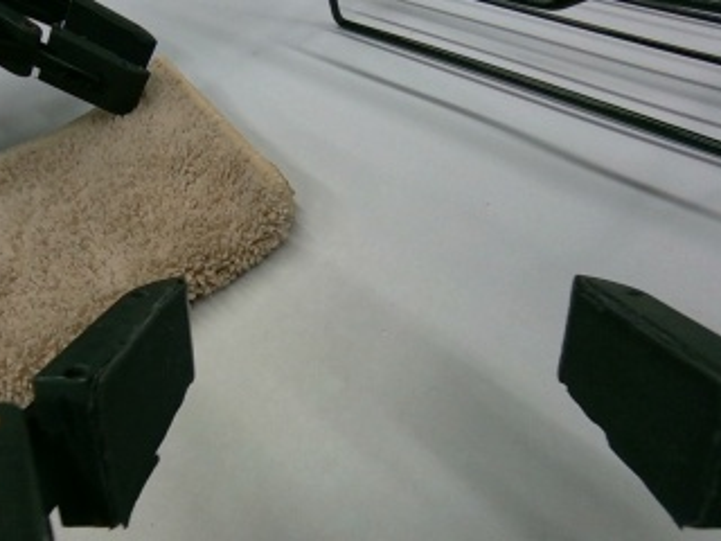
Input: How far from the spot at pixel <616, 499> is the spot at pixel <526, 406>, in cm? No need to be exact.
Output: about 3 centimeters
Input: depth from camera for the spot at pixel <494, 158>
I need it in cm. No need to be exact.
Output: about 19 centimeters
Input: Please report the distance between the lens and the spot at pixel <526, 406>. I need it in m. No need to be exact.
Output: about 0.14 meters
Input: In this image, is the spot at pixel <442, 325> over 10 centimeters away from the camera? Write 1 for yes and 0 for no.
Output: 1
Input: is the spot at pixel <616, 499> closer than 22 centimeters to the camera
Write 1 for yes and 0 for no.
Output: 1
